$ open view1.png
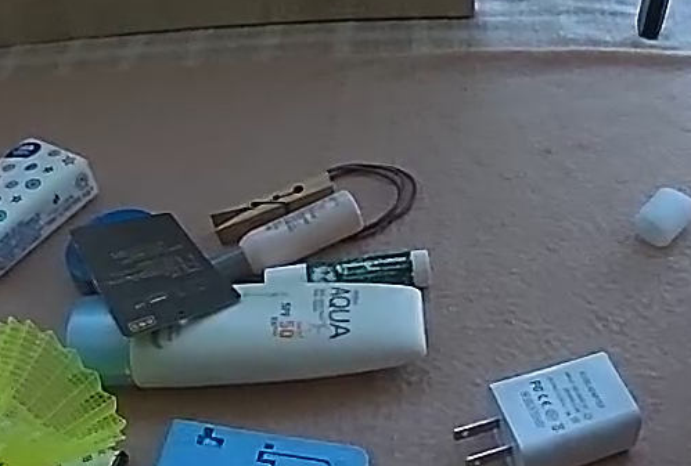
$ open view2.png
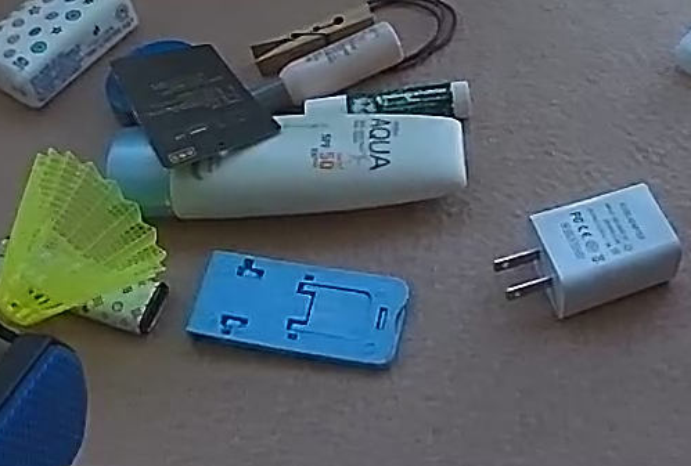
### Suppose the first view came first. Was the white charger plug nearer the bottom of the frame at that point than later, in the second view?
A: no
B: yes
B: yes

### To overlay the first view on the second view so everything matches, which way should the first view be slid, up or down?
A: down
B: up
B: up

